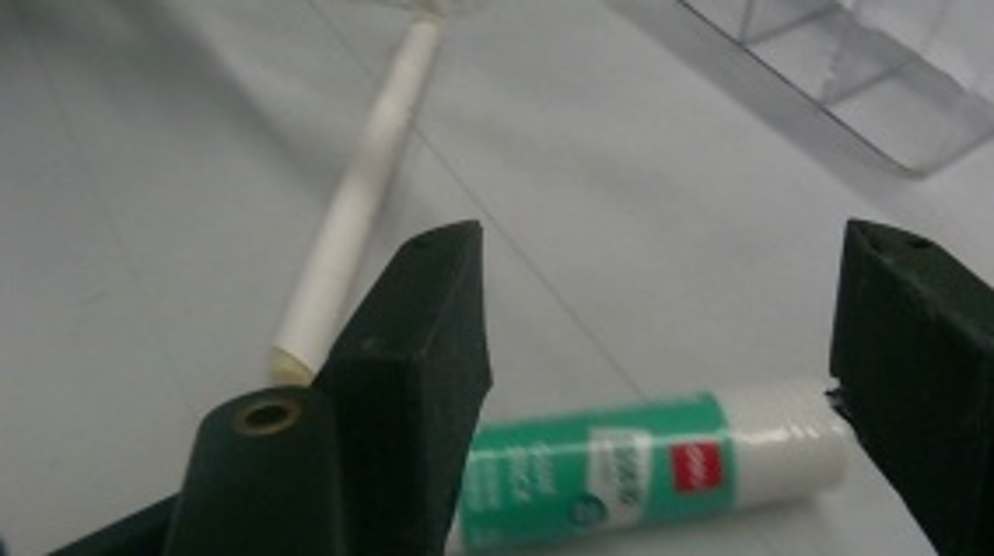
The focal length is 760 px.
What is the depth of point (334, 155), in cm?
24.0
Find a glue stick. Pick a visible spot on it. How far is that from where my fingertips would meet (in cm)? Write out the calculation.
Where the fingertips would meet: at (653, 280), depth ≈ 11.2 cm
Glue stick: at (642, 466), depth ≈ 15.3 cm
Ahead = object depth − fingertip depth = 15.3 − 11.2 = 4.1 cm
Right of the fingertips ≈ 0.1 cm
Down from the fingertips ≈ 4.0 cm
Total distance = √(ahead² + right² + down²) = √(4.1² + 0.1² + 4.0²) = 5.7 cm
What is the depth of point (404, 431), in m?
0.07
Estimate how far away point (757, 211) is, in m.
0.23
